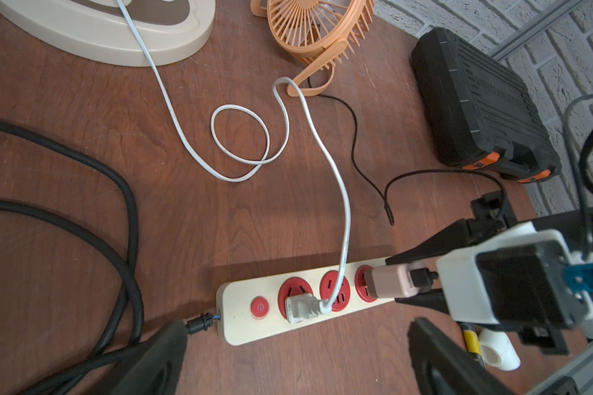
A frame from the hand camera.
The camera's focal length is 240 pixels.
From the orange desk fan at (x=319, y=12), the jaws are off to the left as seen in the photo.
The gripper is, relative to the power strip at (x=251, y=320) in this image, on the right.
Toward the orange desk fan at (x=319, y=12), the power strip at (x=251, y=320) must move in the image in this vertical direction: up.
